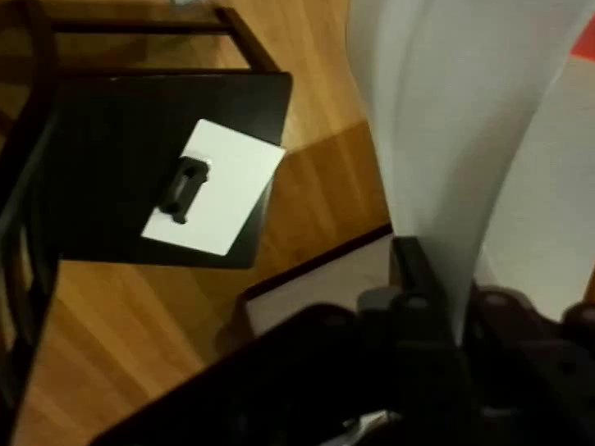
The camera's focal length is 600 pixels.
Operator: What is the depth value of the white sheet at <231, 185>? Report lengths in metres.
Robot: 1.29 m or so.
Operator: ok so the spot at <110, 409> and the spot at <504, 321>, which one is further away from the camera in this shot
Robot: My answer is the spot at <110, 409>.
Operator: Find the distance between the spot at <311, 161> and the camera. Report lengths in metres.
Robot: It's roughly 1.90 m from the lens.
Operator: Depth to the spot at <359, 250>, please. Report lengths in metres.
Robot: I'd say 2.12 m.
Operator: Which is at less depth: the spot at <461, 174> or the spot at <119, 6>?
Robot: The spot at <461, 174> is nearer.
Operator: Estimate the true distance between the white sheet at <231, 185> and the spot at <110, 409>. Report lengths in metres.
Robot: 1.37 m or so.
